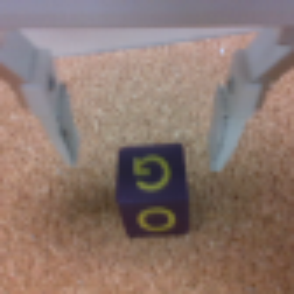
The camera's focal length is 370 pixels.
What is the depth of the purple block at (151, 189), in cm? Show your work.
Real size ≈ 4.3 cm
Edge pixels: (148, 149), (155, 233)
Size in pixels = √((155 - 148)² + (233 - 149)²) = 84 px
Depth = focal length × real size / size in pixels = 370 × 4.3 / 84 = 18.9 cm
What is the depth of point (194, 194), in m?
0.21
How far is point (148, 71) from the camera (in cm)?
29.4
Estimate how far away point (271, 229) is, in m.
0.19
